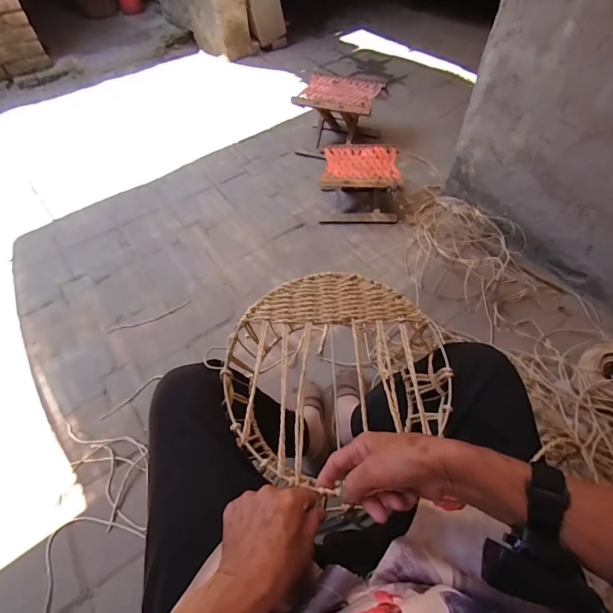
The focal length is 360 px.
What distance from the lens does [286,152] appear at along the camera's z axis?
1674 millimetres

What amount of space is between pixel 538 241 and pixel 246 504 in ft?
4.07

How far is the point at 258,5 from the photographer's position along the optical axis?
221.2cm

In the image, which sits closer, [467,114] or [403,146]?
[467,114]

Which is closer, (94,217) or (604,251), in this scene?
(604,251)

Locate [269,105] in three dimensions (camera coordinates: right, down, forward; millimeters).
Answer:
(-197, -1083, 1952)

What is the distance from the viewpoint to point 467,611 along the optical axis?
0.23m

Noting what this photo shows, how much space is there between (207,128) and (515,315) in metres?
1.71

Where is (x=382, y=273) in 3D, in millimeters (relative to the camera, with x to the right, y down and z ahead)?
(262, -114, 1241)

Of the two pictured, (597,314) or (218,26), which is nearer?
(597,314)

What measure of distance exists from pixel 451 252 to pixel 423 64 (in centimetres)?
160.5

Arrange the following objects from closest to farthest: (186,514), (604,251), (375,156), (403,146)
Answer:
(186,514), (604,251), (375,156), (403,146)

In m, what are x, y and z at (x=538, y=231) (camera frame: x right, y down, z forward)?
(0.751, -0.242, 1.173)

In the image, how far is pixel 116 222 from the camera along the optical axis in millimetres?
1379

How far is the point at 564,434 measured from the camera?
0.84 metres

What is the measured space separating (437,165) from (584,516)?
155.0 cm

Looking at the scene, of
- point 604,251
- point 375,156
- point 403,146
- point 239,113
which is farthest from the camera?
point 239,113

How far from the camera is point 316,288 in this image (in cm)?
51.7

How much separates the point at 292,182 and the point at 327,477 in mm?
1359

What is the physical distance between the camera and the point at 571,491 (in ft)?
0.91

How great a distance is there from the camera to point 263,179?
5.100 ft

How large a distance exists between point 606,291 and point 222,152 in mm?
1540

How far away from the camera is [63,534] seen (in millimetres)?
773
